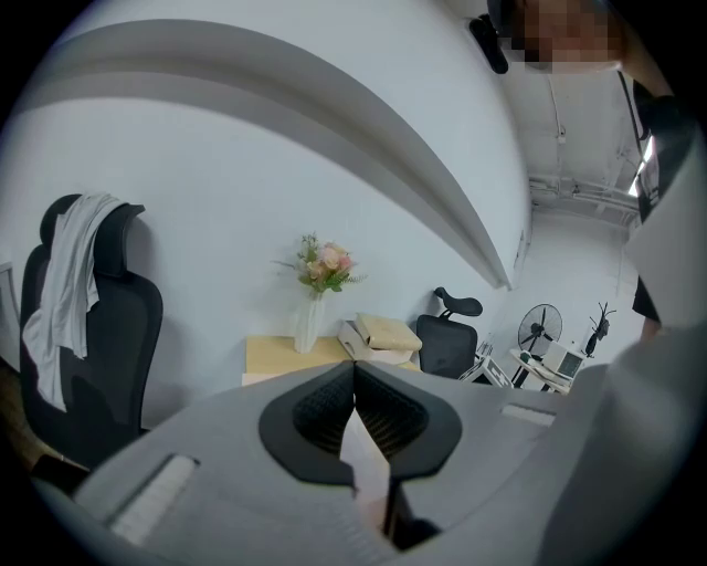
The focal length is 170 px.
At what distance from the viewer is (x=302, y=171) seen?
0.430 meters

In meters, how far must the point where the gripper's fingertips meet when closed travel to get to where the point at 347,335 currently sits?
0.547

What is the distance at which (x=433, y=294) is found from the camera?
1006mm

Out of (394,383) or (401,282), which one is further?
(401,282)

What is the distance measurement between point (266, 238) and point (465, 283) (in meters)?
1.457

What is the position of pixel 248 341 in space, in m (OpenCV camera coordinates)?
(-0.343, 0.192, 0.466)

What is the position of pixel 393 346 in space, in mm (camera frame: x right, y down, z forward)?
(133, 223, 539)

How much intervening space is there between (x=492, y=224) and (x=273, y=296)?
1.315 m

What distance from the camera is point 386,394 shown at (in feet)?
0.248

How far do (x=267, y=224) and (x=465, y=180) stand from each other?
811 mm

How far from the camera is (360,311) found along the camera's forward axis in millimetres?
716

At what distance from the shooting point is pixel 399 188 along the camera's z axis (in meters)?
0.623

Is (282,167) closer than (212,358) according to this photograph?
Yes

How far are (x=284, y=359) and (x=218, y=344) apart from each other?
239 mm

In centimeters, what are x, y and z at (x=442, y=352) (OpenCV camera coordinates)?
(53.5, 43.4, 90.8)

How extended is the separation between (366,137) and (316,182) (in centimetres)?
26.2

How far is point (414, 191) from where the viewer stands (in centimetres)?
67.1

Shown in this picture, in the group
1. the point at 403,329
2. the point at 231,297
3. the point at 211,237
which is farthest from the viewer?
the point at 403,329

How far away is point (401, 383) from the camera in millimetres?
76

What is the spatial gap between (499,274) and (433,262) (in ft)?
5.558

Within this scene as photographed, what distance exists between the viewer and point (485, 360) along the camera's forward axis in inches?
7.32

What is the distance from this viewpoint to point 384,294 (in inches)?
30.12

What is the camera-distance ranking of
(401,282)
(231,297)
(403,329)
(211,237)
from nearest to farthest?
1. (211,237)
2. (231,297)
3. (403,329)
4. (401,282)

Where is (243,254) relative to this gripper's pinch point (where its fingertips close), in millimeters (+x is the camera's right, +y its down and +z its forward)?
(-325, -129, 312)

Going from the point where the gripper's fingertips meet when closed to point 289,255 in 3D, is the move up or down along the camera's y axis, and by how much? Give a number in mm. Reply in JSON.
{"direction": "up", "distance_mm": 132}

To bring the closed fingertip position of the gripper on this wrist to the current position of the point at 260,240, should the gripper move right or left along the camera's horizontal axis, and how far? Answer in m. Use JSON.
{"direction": "left", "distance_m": 0.280}
